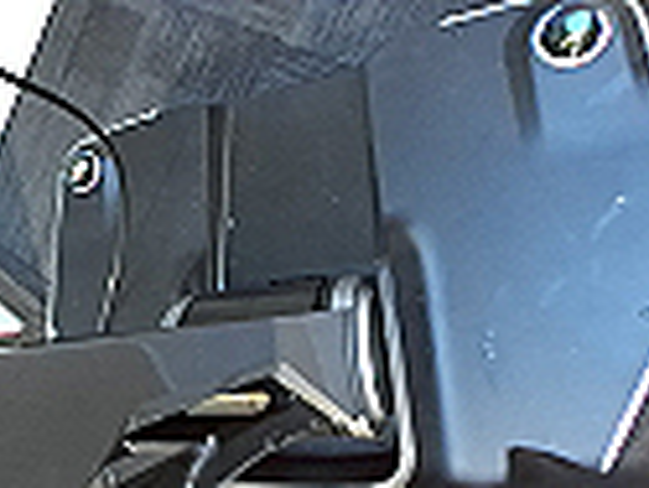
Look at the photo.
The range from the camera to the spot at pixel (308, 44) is 784 millimetres.
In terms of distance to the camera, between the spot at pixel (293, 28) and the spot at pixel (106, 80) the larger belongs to the spot at pixel (106, 80).
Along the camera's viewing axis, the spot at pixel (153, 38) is 891 millimetres out.
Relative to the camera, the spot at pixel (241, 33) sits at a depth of 824 millimetres.
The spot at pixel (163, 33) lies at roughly 882 millimetres from the camera.
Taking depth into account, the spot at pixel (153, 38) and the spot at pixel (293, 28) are 310 millimetres apart.
